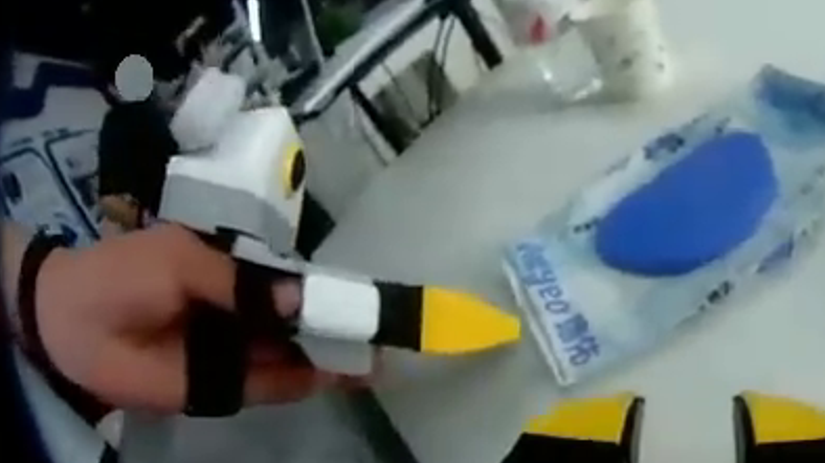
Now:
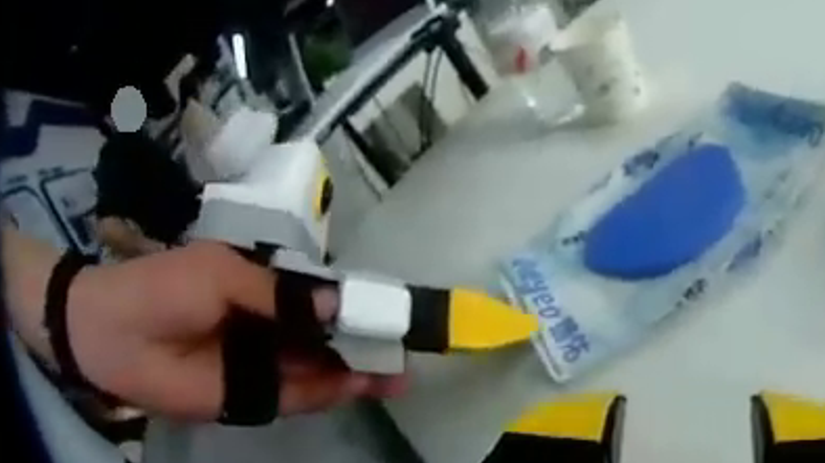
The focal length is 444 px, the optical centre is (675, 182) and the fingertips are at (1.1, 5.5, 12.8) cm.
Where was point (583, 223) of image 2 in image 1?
[597, 209]
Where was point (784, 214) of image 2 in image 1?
[820, 214]
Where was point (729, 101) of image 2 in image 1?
[762, 84]
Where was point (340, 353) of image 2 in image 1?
[304, 350]
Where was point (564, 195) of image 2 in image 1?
[578, 176]
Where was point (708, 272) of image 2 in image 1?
[735, 275]
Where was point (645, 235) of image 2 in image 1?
[666, 227]
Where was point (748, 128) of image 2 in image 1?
[782, 114]
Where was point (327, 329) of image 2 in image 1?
[292, 324]
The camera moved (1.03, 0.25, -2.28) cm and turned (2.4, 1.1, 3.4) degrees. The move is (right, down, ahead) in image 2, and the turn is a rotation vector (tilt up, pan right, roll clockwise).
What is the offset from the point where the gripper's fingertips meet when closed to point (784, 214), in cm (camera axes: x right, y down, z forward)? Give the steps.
In image 1: (820, 214)
Lens distortion: too large to triangulate
Depth ~ 23.2 cm
Right of the camera = (x - centre x) * depth / focal length = (784 - 675) * 23.2 / 444 = 5.7 cm
Down from the camera = (y - centre y) * depth / focal length = (214 - 182) * 23.2 / 444 = 1.7 cm
Offset = (right, down, depth) - fingertips = (5.7, 1.7, 23.2) - (1.1, 5.5, 12.8) = (4.6, -3.8, 10.4) cm
Is that point where the fingertips would close? no
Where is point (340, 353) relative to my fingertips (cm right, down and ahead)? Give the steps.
In image 1: (304, 350)
Lens distortion: too large to triangulate
Depth ~ 14.2 cm
Right of the camera ~ -14.6 cm
Down from the camera ~ 7.4 cm
Offset = (right, down, depth) - fingertips = (-14.6, 7.4, 14.2) - (1.1, 5.5, 12.8) = (-15.7, 1.9, 1.4) cm
Is that point where the fingertips would close? no
